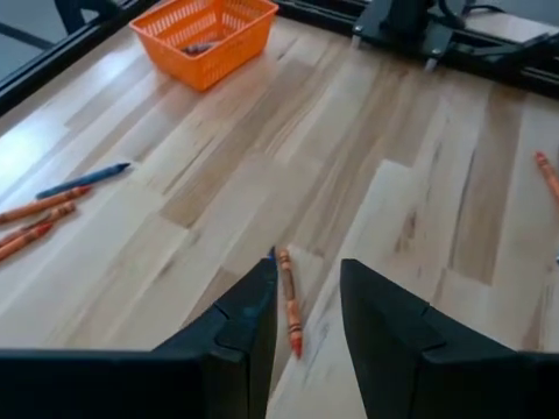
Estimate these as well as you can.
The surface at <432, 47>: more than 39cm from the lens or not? yes
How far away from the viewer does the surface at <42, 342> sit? 29.0cm
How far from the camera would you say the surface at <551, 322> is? 31.3cm
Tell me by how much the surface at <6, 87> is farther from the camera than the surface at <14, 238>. 9.8cm
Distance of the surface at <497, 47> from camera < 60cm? yes
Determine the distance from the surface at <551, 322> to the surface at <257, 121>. 34.4cm
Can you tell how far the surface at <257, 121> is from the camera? 43.8cm
